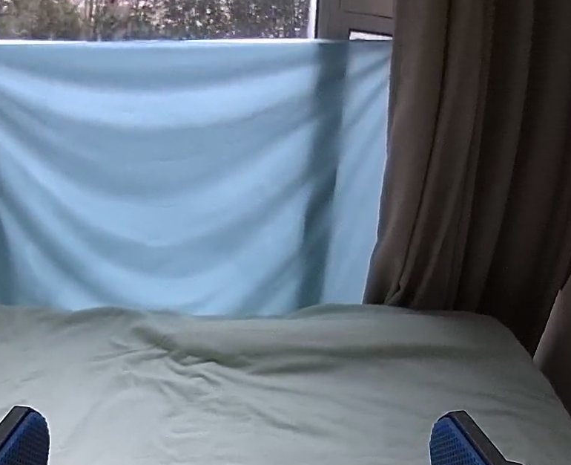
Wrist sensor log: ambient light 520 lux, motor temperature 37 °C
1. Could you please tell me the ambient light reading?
520 lux
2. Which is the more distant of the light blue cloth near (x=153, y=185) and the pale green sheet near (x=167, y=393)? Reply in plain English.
Measured from the camera, the farther of the light blue cloth near (x=153, y=185) and the pale green sheet near (x=167, y=393) is the light blue cloth.
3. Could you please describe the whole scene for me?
A pale grey-green sheet with some wrinkles is spread across the foreground. Behind it, a light blue cloth hangs over the lower part of a window, with foliage visible above it, and a dark brownish curtain hangs on the right. Two blue and dark gripper tips show at the bottom corners.
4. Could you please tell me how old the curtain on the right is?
I can't tell its age from the photo.
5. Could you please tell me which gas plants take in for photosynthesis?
Carbon dioxide
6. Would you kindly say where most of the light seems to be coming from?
From the window at the back
